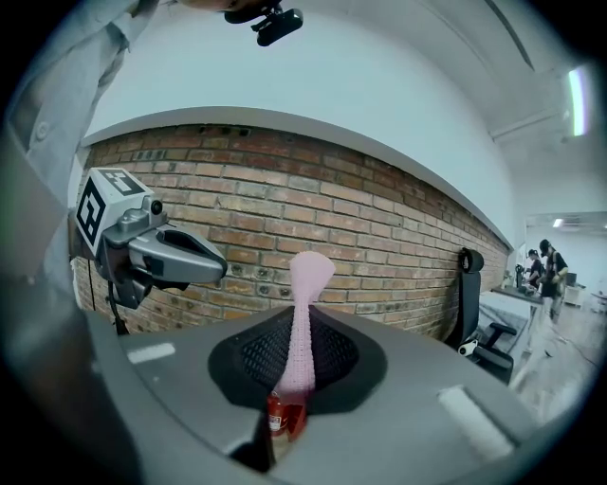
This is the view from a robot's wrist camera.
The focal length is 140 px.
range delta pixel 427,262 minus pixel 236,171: 17.4 centimetres
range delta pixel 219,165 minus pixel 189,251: 34.7 centimetres
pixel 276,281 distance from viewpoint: 51.5 centimetres
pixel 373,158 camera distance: 58.1 centimetres
